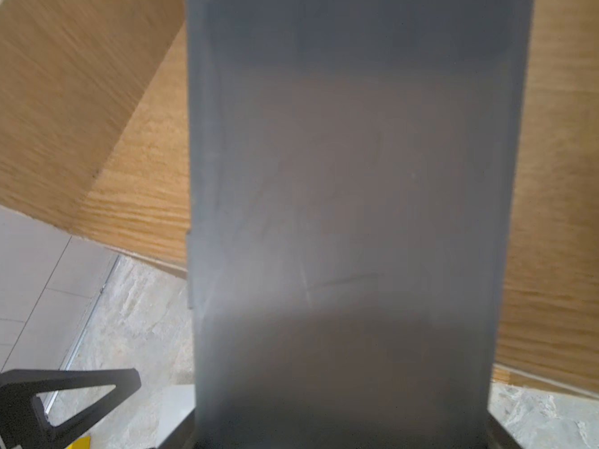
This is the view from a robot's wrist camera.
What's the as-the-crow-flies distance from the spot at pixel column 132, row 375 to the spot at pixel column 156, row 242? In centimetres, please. 14.2 cm
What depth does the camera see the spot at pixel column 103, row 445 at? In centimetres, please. 52.1 cm
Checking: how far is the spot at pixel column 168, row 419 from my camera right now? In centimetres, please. 49.0 cm
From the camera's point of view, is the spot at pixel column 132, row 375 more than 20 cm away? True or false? true
